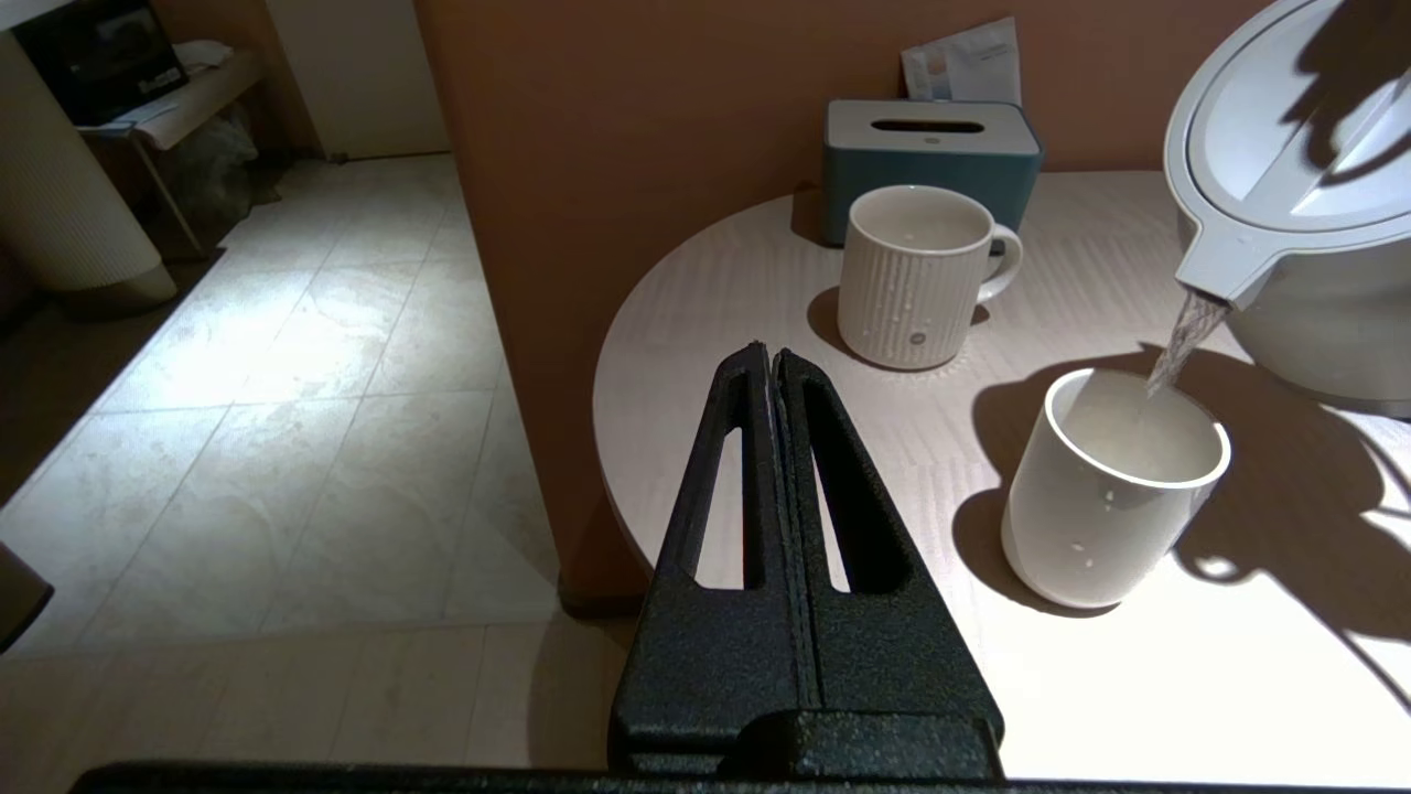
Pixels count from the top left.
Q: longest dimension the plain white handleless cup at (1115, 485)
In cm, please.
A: Probably 11.2 cm.
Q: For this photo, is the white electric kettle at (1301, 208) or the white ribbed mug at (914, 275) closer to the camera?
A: The white electric kettle, I think.
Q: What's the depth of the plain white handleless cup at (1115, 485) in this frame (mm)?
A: About 286 mm from the camera.
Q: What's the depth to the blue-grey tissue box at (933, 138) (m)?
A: About 0.562 m from the camera.
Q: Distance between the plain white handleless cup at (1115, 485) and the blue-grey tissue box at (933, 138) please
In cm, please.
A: Straight line: 36.9 cm.
